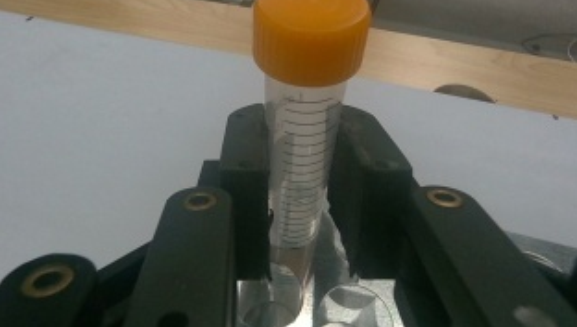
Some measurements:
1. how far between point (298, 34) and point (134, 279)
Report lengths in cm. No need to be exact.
approximately 5 centimeters
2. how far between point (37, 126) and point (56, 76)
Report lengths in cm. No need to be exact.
approximately 5 centimeters
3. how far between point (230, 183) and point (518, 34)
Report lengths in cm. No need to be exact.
approximately 188 centimeters
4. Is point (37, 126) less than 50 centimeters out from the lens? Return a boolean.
true
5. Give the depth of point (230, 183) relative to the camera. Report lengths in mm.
approximately 76 millimeters
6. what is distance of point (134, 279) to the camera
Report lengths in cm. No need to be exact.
approximately 7 centimeters
